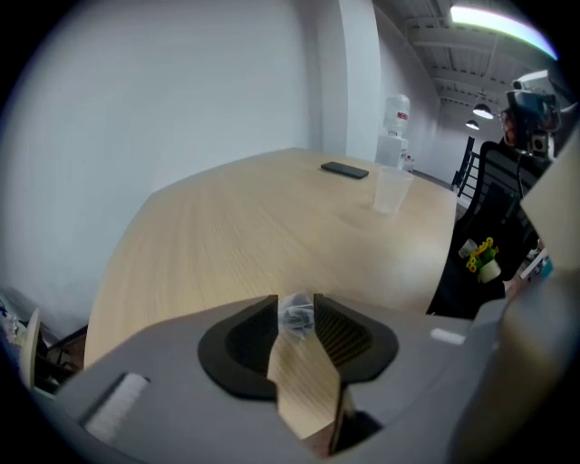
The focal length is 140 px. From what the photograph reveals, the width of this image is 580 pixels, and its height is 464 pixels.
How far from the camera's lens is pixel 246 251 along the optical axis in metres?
0.20

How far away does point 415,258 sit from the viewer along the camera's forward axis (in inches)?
5.97

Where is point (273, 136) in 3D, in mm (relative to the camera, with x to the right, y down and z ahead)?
(-119, -616, 793)

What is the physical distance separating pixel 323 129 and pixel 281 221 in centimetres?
108.1

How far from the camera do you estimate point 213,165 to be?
2.304 feet

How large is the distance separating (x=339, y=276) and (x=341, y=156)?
0.64 metres

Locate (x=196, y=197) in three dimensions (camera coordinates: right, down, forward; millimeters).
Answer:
(-309, -107, 386)

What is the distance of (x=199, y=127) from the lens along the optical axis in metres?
0.55

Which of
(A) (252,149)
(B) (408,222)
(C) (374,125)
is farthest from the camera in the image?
(C) (374,125)

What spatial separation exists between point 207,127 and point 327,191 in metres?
0.76

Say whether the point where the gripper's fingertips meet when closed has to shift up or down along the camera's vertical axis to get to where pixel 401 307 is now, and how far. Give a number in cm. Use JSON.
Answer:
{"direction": "down", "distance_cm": 3.7}

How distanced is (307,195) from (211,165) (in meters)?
0.71

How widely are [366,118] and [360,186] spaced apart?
998 mm

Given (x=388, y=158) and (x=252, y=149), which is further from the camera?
(x=388, y=158)

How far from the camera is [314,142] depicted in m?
0.97

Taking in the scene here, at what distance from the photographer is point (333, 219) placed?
23.2 centimetres

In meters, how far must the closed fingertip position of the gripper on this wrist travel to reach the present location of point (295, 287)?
0.04

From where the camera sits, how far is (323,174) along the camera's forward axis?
406mm

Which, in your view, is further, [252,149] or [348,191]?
[252,149]

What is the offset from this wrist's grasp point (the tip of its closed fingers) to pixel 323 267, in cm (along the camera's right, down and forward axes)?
(3.2, -0.7, 5.3)

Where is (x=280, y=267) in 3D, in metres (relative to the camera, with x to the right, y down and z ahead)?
(-0.014, 0.048, 0.170)

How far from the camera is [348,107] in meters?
0.69

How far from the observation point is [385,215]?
8.97 inches

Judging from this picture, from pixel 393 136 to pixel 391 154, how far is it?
19.3 cm

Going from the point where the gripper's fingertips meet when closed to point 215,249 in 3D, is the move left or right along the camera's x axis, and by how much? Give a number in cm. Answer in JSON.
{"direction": "left", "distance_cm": 13.1}

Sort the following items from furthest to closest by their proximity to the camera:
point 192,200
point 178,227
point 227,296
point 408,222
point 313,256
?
point 192,200
point 178,227
point 408,222
point 313,256
point 227,296
